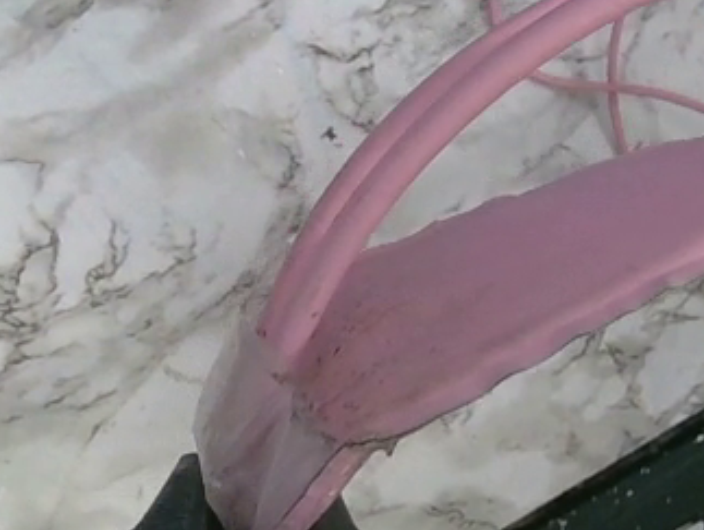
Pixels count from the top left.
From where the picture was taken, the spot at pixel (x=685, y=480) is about 17.7 inches away.
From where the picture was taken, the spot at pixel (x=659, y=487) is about 17.6 inches away.
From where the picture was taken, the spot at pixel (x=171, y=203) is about 13.8 inches away.
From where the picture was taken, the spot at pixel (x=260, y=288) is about 14.4 inches away.
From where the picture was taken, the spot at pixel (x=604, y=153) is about 16.3 inches away.
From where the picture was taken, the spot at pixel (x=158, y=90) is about 13.6 inches away.
